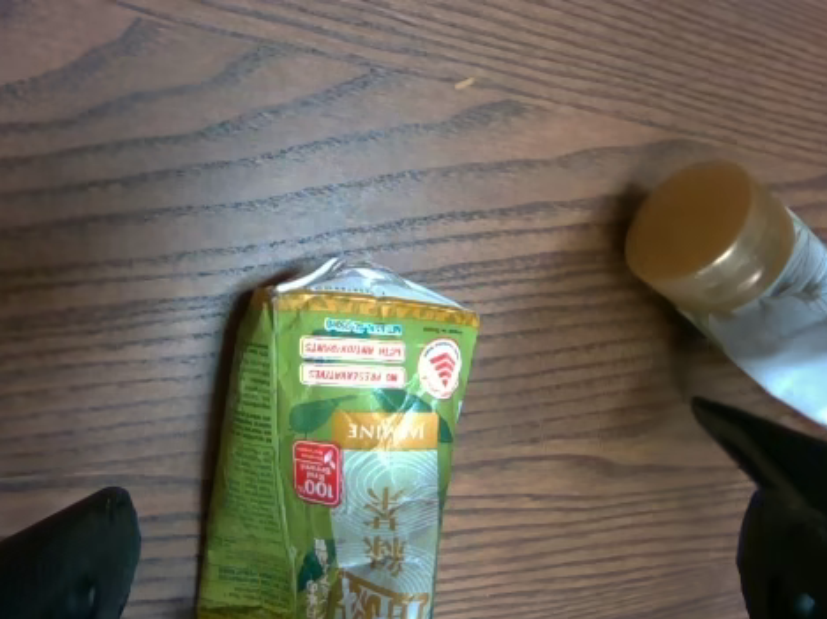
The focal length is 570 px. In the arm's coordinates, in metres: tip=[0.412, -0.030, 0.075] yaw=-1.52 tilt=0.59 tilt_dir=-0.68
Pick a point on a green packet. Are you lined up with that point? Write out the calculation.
Green packet: pixel (353, 351)
Spot straight below the gripper: (355, 462)
Gap right in the picture ≈ -0.001 m
Gap up in the picture ≈ 0.025 m
Picture right, in the arm's axes = (cos(yaw), sin(yaw)) = (cos(-1.52), sin(-1.52)) = (0.051, -0.999)
Picture up, in the arm's axes = (-sin(yaw), cos(yaw)) = (0.999, 0.051)
Move = gap right × picture right + gap up × picture up = -0.001 × (0.051, -0.999) + 0.025 × (0.999, 0.051) = (0.025, 0.002) m
Target = tip + move = (0.412, -0.030) + (0.025, 0.002) = (0.437, -0.028) m
Distance to move = √(0.025² + 0.002²) = 0.025 m
Lined up (within 0.02 m)? 0.025 ≥ 0.02, so no
